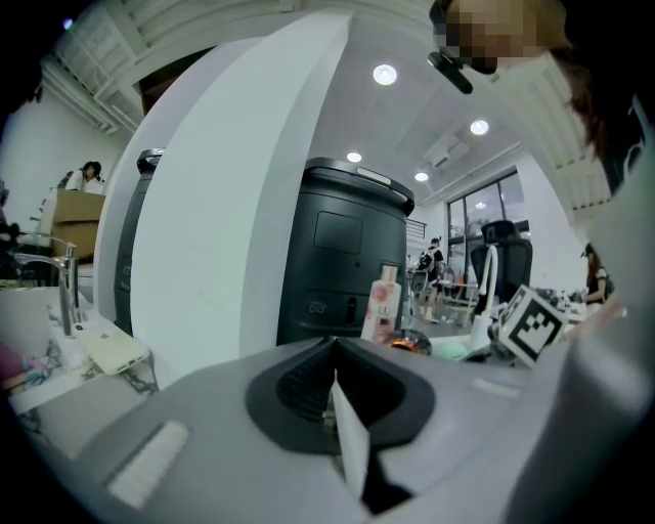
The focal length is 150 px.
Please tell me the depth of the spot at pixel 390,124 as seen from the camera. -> About 343.2 cm
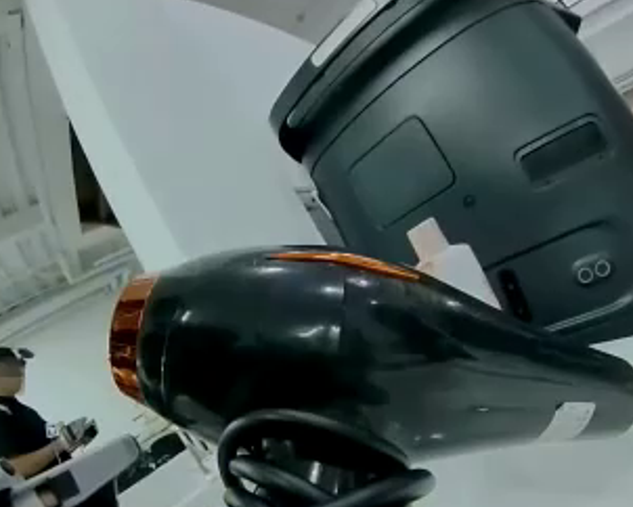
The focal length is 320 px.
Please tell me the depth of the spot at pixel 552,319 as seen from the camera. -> About 40.4 cm
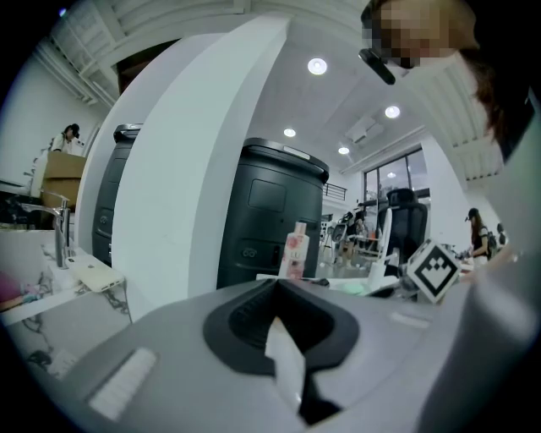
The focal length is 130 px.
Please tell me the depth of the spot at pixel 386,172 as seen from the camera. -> About 433.6 cm
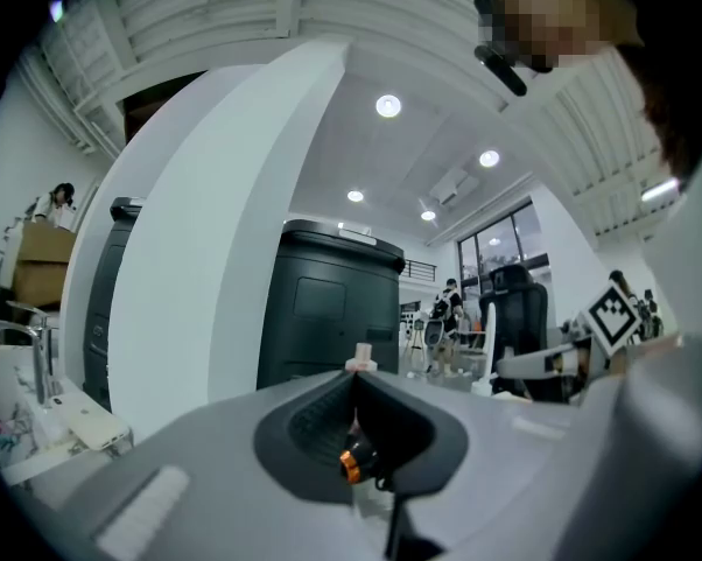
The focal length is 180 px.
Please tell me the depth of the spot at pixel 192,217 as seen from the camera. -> About 20.2 cm
